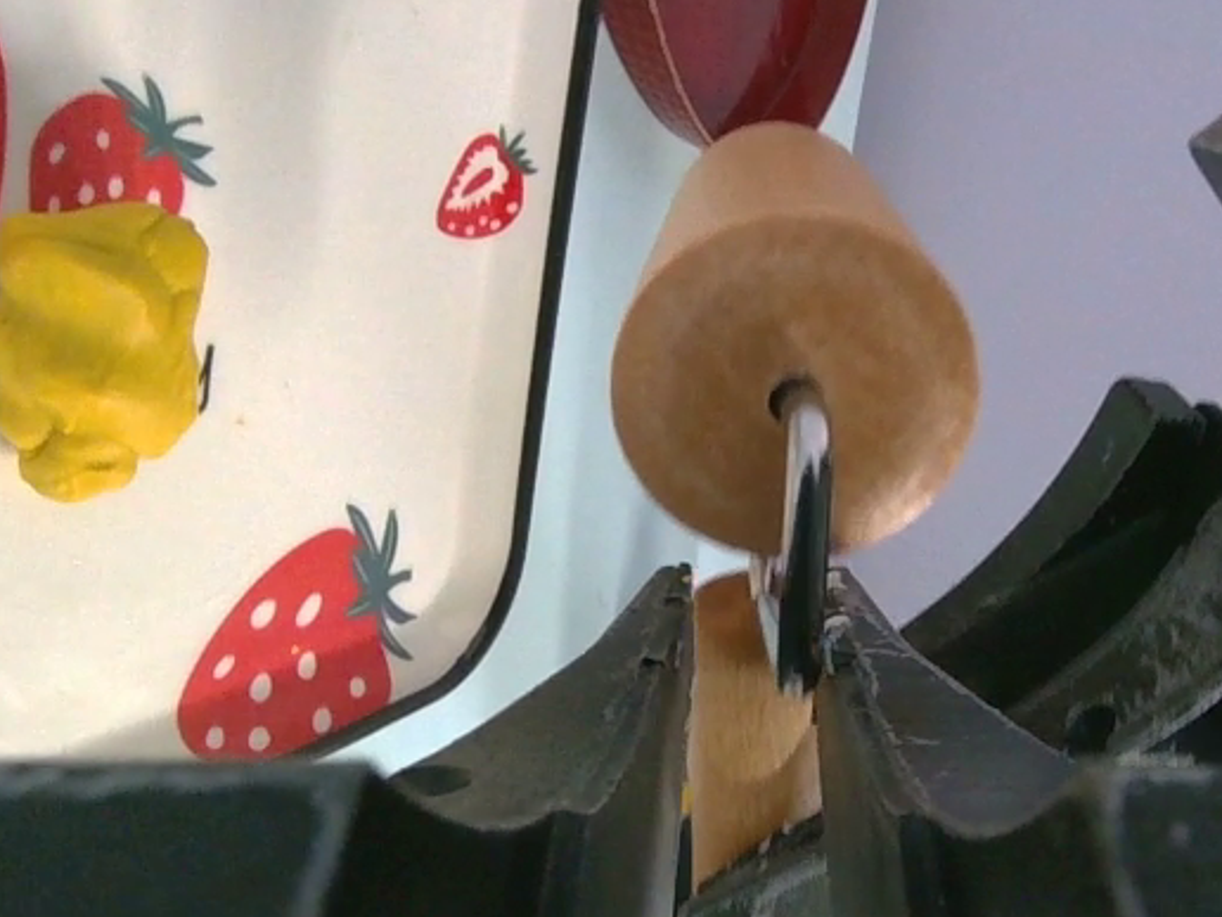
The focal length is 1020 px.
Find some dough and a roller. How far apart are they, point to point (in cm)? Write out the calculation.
Dough: pixel (95, 349), depth ≈ 17.6 cm
Roller: pixel (796, 323), depth ≈ 11.9 cm
Gap across the image ≈ 12.0 cm
Depth gap = 17.6 − 11.9 = 5.7 cm
Straight-line distance = √(gap across the image² + depth gap²) = √(12.0² + 5.7²) = 13.3 cm
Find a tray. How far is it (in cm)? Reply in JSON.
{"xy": [344, 133], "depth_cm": 25.5}
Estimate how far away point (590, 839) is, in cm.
6.2
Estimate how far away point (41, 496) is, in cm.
19.8
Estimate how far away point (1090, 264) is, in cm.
71.0
